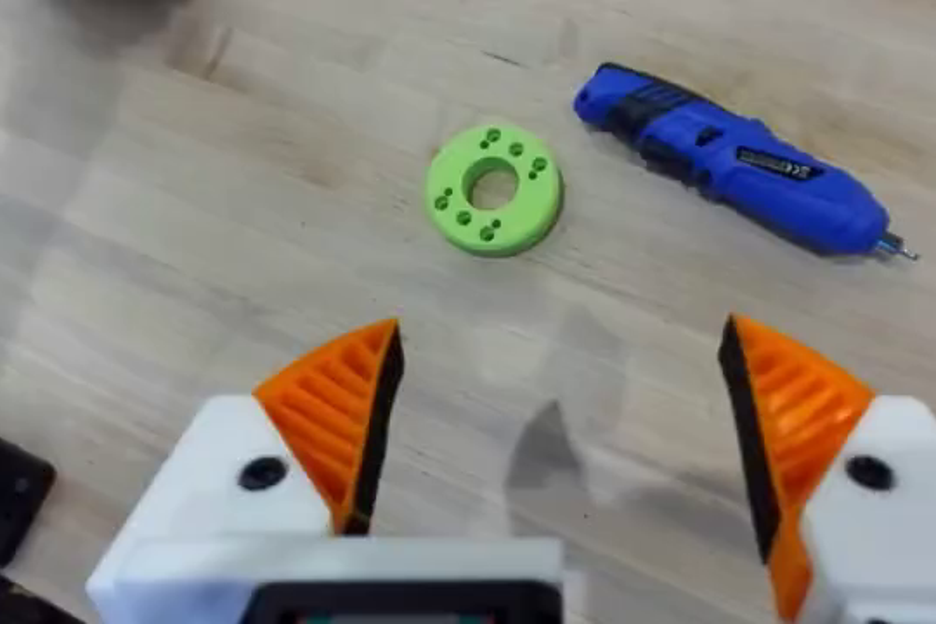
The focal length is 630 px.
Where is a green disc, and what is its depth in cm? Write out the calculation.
Pixel: (501, 231)
Endpoints: (427, 189), (560, 189)
Apparent size = 560 − 427 = 133 px
Real size ≈ 8.8 cm
Depth = focal length × real size / apparent size = 630 × 8.8 / 133 = 41.7 cm
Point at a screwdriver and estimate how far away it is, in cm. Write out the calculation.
Pixel: (713, 148)
Endpoints: (587, 84), (908, 248)
Apparent size = √((908 − 587)² + (248 − 84)²) = 360 px
Real size ≈ 22.1 cm
Depth = focal length × real size / apparent size = 630 × 22.1 / 360 = 38.7 cm
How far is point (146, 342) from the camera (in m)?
0.44
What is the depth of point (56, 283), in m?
0.46
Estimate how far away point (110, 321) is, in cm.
44.4
